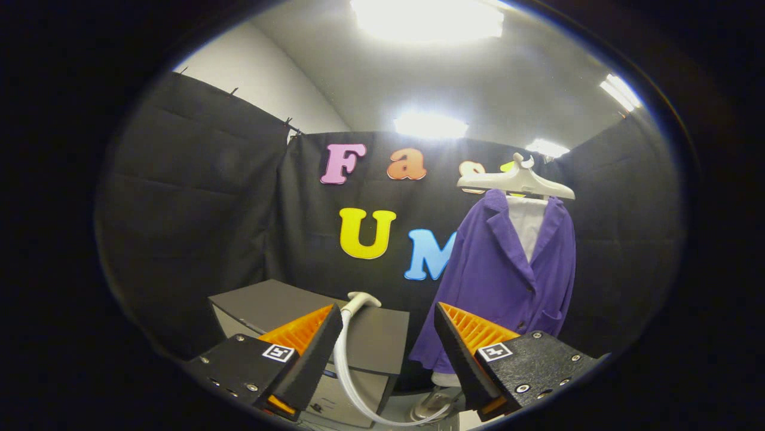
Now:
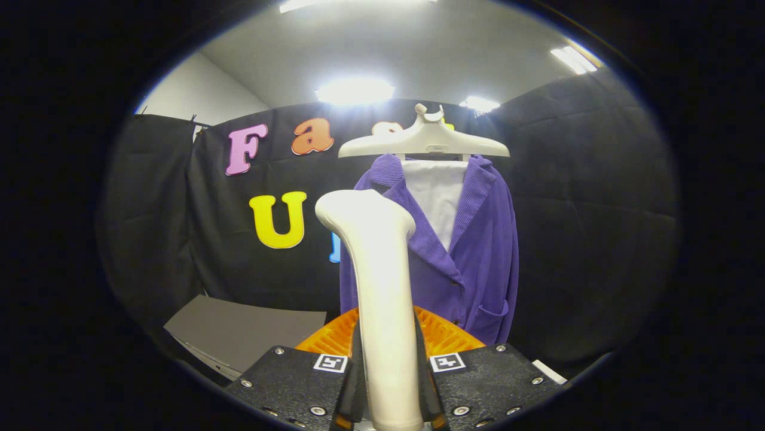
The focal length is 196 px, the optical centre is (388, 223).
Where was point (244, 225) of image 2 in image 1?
[329, 230]
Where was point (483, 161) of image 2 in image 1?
[558, 201]
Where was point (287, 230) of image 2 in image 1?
[371, 243]
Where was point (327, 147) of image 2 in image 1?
[420, 177]
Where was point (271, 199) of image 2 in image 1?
[362, 212]
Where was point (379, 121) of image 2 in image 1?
[465, 160]
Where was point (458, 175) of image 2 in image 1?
[541, 209]
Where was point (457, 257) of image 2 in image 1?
[535, 268]
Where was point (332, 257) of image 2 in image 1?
[407, 274]
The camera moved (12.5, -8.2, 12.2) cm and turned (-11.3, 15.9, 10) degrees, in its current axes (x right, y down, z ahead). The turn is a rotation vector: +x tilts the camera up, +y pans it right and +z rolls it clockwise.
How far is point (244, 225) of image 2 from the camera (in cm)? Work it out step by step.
In image 1: (329, 230)
Lens distortion: too large to triangulate
Depth ≈ 80.6 cm
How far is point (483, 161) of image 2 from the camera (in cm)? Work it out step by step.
In image 1: (558, 201)
Lens distortion: too large to triangulate
Depth ≈ 34.7 cm
